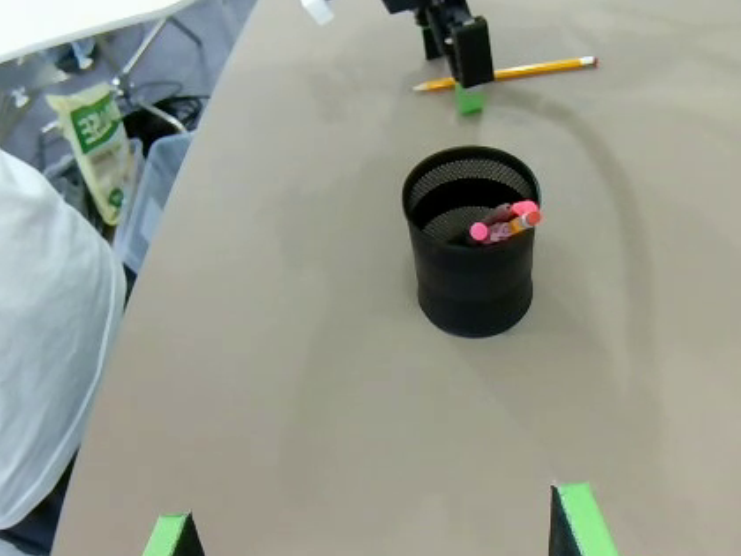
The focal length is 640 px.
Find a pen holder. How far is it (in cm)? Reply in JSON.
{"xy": [475, 288], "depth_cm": 38.7}
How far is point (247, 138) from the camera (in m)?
0.581
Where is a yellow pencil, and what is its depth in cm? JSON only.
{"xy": [514, 73], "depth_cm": 56.3}
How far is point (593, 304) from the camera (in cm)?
43.0
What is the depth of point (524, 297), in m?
0.420
